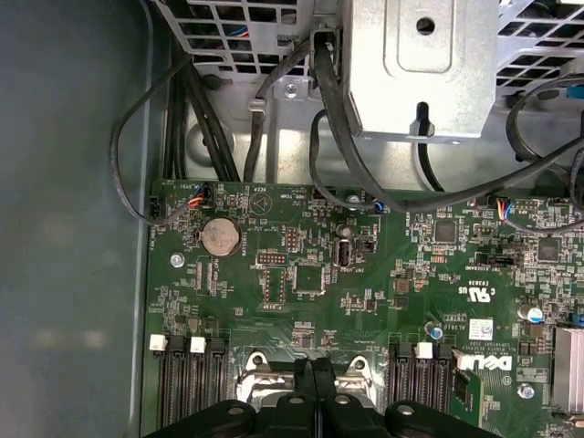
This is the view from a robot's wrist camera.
**Please compute the straight-line distance between the surface at column 77, row 363 and the surface at column 22, row 337. Report lengths in cm. Reply in plain English.**
The Euclidean distance from the surface at column 77, row 363 to the surface at column 22, row 337 measures 3.6 cm.

**For this image, determine the depth of the surface at column 22, row 337. Report lengths in cm. Reply in plain English.**
Along the camera's viewing axis, the surface at column 22, row 337 is 11.0 cm out.

**Let me check the distance from the surface at column 297, row 409 to the surface at column 398, row 355. Report lengths in cm. Reply in plain English.**
The surface at column 297, row 409 and the surface at column 398, row 355 sit about 10.1 cm from each other.

**By how much does the camera's distance to the surface at column 398, row 355 exceed its distance to the surface at column 77, row 363, in cm? Reply in plain English.**
Seen from the camera, the surface at column 398, row 355 lies further off than the surface at column 77, row 363 by about 4.3 cm.

